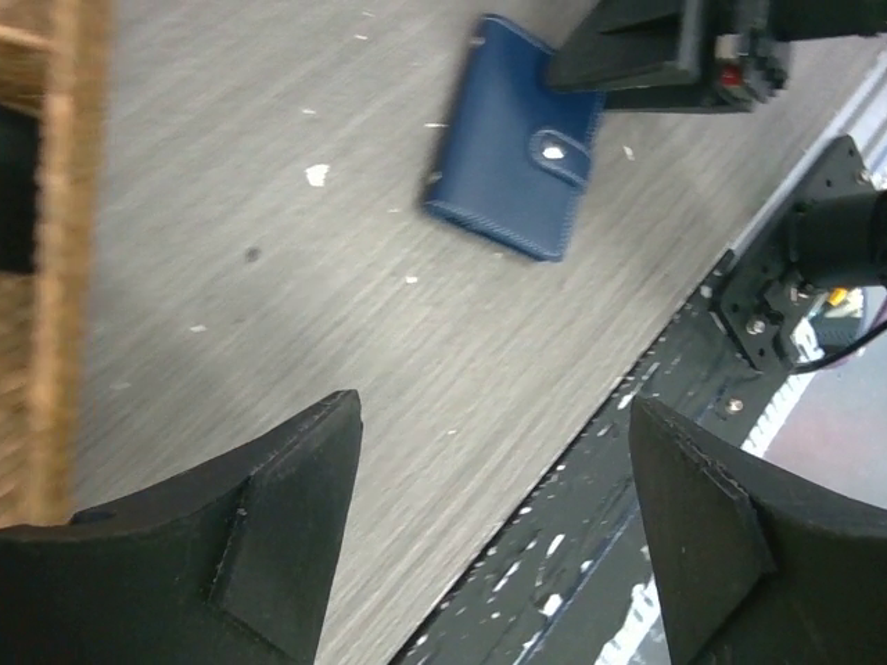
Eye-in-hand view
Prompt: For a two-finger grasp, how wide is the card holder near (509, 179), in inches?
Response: 3.0 inches.

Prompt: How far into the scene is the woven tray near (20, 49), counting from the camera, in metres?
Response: 0.167 metres.

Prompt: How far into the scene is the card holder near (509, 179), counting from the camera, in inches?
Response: 11.6 inches.

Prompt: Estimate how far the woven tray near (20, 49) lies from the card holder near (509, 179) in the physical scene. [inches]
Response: 7.4 inches.

